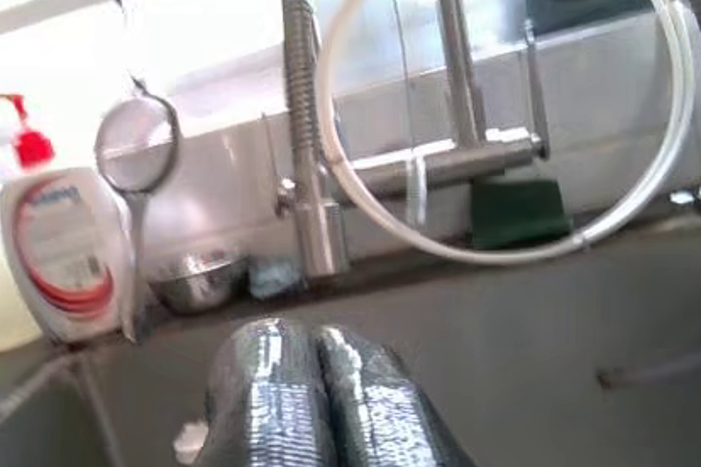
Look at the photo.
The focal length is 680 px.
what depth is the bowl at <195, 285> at Around 51.8 cm.
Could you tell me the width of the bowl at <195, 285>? Around 7.6 cm.
